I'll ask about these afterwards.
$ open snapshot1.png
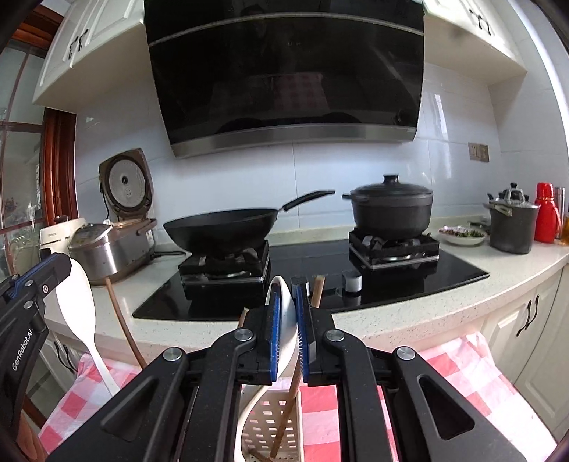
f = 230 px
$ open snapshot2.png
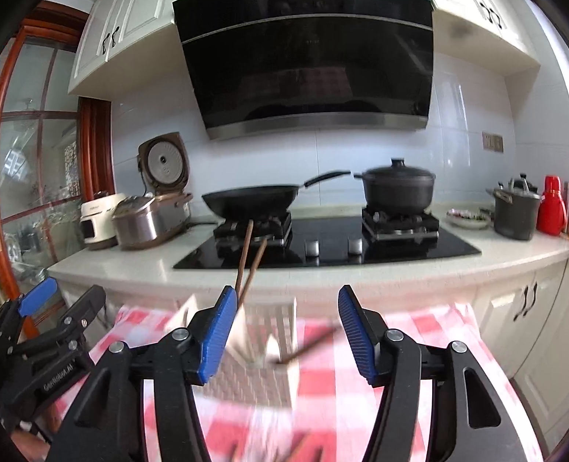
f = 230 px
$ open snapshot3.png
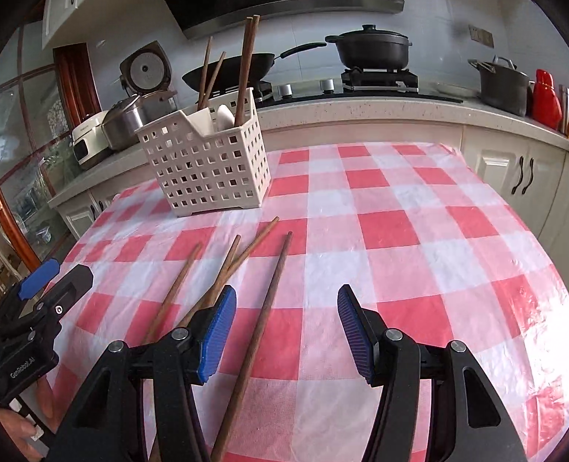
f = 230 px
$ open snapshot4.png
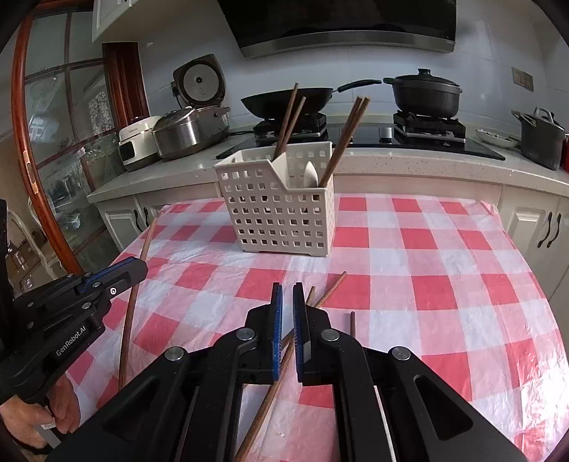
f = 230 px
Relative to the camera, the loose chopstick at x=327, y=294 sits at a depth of 25.7 cm.
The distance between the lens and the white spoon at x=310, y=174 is 26.3 cm.
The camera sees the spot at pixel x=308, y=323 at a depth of 8.6 cm.
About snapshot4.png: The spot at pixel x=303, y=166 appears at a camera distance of 33.2 cm.
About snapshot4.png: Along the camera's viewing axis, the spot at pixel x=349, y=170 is 44.0 cm out.
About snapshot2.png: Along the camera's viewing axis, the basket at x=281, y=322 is 28.3 cm out.
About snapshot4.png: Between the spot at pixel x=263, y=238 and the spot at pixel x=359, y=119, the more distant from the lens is the spot at pixel x=263, y=238.
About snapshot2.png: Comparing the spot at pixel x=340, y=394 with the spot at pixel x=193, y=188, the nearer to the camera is the spot at pixel x=340, y=394.
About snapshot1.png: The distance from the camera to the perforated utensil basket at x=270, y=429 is 16.6 cm.
